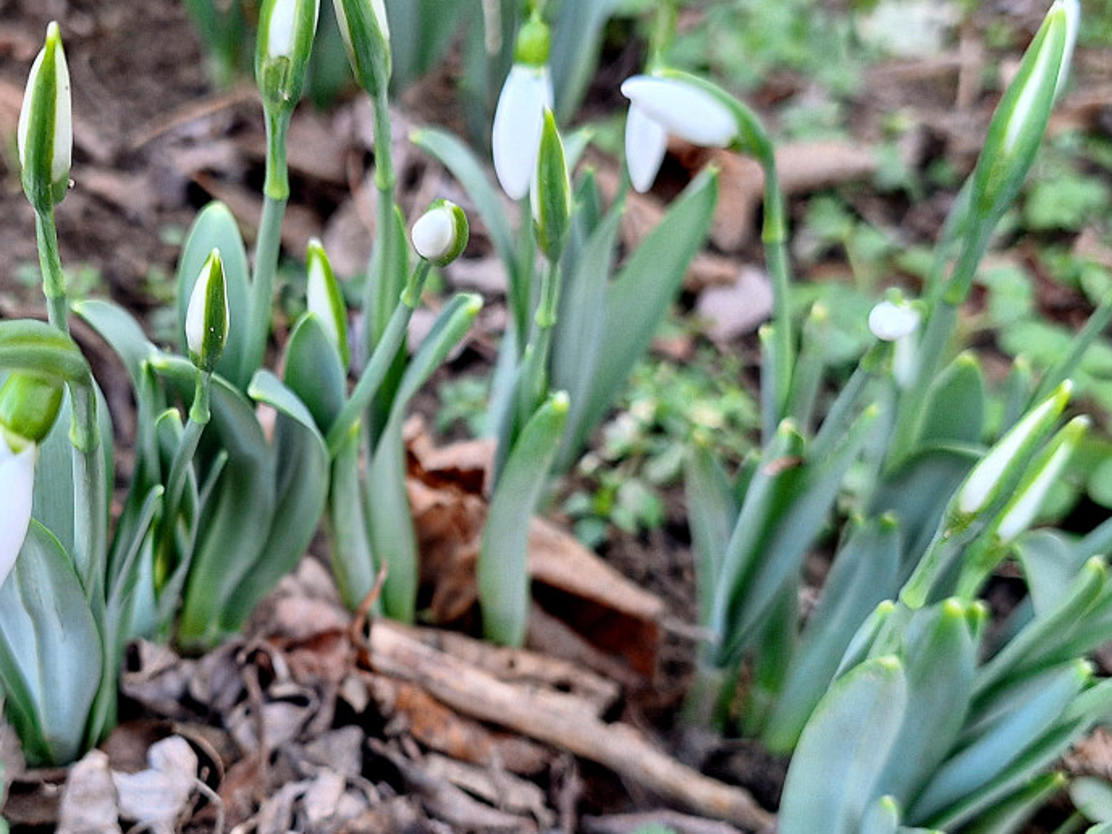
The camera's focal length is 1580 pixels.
- Range to the green flower stem near (x=269, y=231)?
- 18 centimetres
